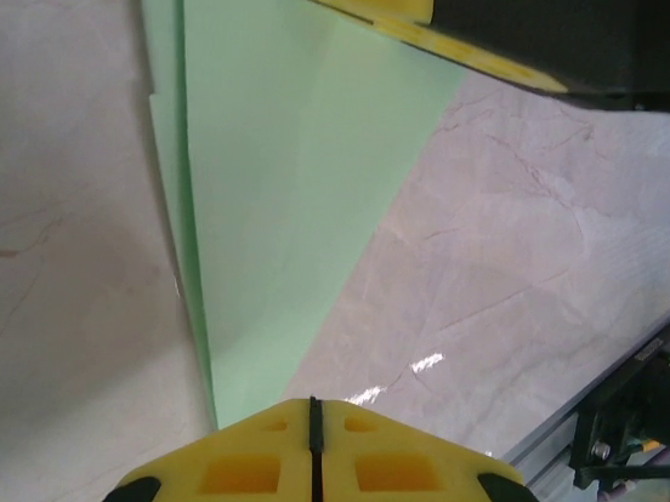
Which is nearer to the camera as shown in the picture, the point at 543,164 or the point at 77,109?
the point at 77,109

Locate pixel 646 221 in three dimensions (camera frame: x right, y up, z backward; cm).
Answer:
(19.3, 1.9, -30.2)

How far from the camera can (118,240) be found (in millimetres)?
93

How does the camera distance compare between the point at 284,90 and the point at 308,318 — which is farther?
the point at 308,318

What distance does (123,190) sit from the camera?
0.091 metres

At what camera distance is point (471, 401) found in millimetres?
210

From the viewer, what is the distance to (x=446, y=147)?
0.153 meters

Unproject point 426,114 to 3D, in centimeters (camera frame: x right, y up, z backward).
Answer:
(2.7, 4.1, -14.3)

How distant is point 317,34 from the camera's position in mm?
110

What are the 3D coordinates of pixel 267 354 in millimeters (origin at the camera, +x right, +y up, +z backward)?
(-18, -27, -126)

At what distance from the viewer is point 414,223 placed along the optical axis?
153 mm

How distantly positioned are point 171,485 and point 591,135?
8.94 inches

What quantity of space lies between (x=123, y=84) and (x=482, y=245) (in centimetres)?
13.9

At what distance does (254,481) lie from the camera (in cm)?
7.1

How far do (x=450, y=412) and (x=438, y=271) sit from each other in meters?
0.069

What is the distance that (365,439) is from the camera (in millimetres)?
73

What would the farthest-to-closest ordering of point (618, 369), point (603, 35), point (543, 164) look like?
point (618, 369) → point (543, 164) → point (603, 35)

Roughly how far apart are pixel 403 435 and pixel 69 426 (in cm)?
6.9

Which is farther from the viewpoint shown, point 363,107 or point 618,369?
point 618,369

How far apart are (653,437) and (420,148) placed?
1.089 feet

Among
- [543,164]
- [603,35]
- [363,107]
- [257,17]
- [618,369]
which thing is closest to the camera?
[603,35]

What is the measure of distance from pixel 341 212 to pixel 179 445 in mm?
72

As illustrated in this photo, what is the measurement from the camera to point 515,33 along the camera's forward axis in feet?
0.241
